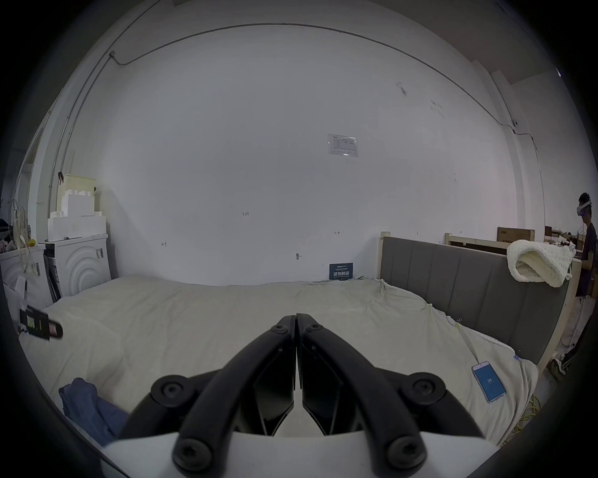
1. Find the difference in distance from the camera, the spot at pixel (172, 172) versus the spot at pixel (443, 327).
by 55.8 centimetres
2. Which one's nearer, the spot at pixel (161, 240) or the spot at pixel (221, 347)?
The spot at pixel (221, 347) is closer.
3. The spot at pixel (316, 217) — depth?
It's about 116.6 centimetres away.
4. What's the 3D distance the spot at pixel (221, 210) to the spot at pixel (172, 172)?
50.6 centimetres or so.
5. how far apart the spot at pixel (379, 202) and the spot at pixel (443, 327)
They're about 97.0 centimetres apart.
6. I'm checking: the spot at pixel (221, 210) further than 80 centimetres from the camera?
Yes.
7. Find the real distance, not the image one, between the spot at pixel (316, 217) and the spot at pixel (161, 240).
My estimate is 113.4 centimetres.
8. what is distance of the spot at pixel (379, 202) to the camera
Maybe 121.2 centimetres.
